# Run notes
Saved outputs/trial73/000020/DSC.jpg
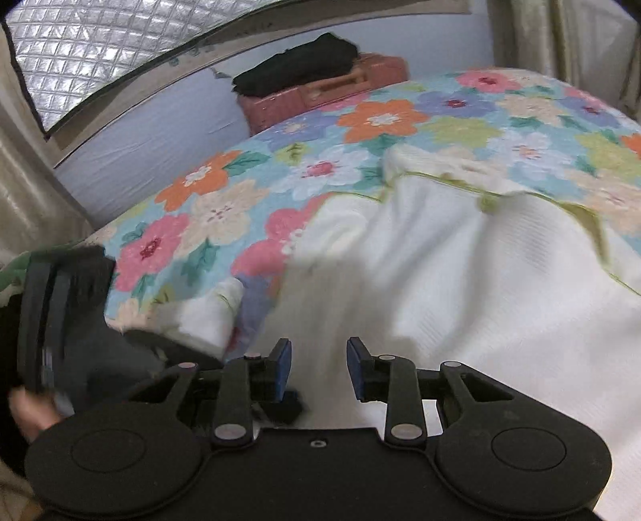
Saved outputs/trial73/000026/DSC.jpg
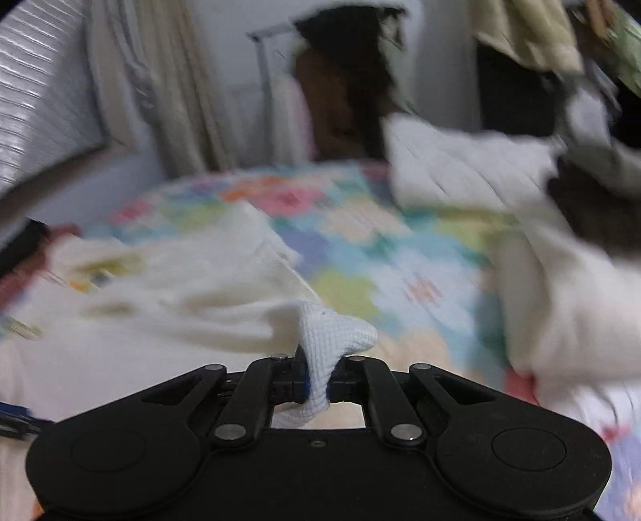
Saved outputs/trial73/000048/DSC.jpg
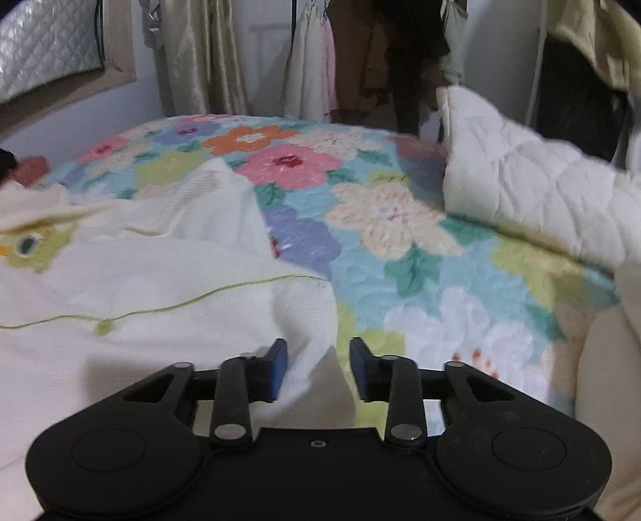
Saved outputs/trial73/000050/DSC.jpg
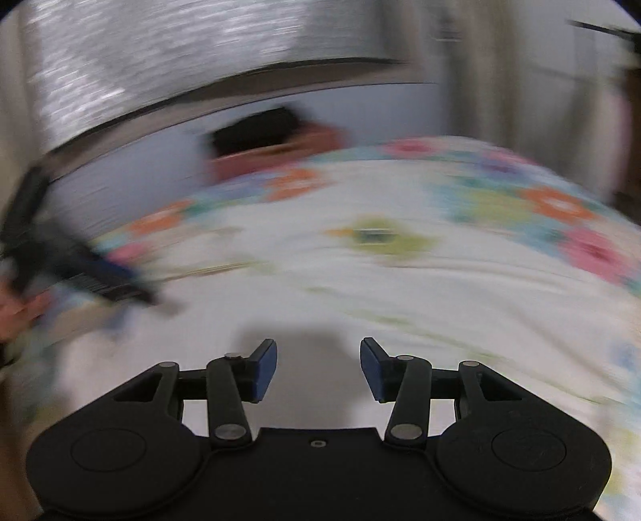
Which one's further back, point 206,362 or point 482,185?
point 482,185
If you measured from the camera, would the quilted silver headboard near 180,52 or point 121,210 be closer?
quilted silver headboard near 180,52
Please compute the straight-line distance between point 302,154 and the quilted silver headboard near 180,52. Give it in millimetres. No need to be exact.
595
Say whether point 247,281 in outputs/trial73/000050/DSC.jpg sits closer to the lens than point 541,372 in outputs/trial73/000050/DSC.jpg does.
no
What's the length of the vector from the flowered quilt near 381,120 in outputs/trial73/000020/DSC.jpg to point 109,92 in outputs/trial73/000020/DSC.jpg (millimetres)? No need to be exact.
806
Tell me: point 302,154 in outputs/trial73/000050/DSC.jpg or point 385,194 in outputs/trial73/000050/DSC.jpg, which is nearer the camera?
point 385,194 in outputs/trial73/000050/DSC.jpg
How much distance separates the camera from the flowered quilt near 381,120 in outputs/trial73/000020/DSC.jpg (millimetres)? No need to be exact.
477
